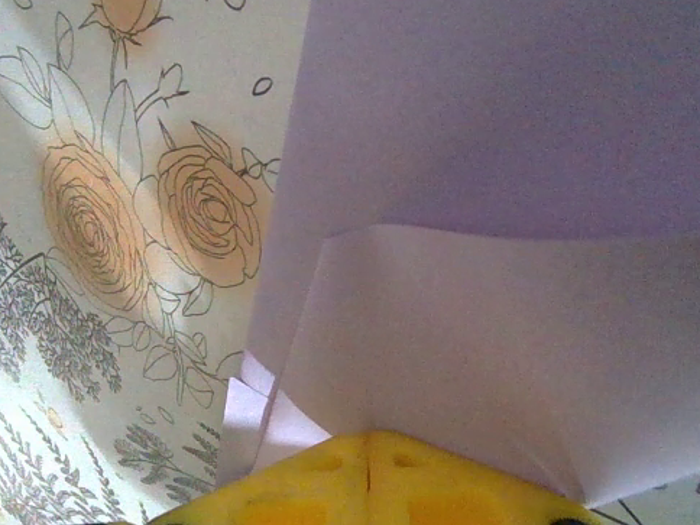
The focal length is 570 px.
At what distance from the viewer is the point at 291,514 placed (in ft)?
0.238

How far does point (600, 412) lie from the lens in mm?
66

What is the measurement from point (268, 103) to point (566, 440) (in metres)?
0.060

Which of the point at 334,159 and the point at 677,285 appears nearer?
the point at 677,285

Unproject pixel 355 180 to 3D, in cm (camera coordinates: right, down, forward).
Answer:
(0.1, -1.1, 7.6)

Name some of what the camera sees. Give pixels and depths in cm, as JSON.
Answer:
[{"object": "floral cloth", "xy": [112, 187], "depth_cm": 11.4}]

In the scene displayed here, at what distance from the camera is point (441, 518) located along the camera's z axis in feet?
0.237

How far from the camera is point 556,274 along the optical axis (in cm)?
6.4

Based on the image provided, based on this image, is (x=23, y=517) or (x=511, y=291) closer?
(x=511, y=291)

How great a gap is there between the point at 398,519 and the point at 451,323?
25mm

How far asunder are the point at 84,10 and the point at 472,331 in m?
0.086

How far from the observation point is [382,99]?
6.9 centimetres

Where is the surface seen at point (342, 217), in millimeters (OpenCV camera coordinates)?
(-1, -6, 80)

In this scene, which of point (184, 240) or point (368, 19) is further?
point (184, 240)

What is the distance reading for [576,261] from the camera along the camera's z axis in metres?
0.062

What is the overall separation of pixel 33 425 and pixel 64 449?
21 mm

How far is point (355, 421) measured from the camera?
94mm

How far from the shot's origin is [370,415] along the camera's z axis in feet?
0.298
